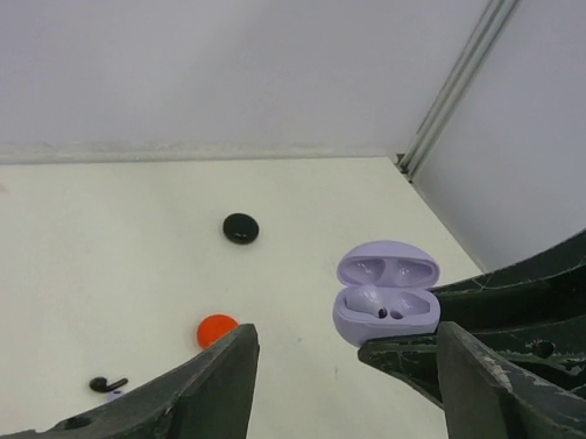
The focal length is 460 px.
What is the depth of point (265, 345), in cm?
52.7
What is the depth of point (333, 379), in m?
0.533
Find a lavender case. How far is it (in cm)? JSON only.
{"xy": [386, 301], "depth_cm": 20.4}
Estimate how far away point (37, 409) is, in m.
0.394
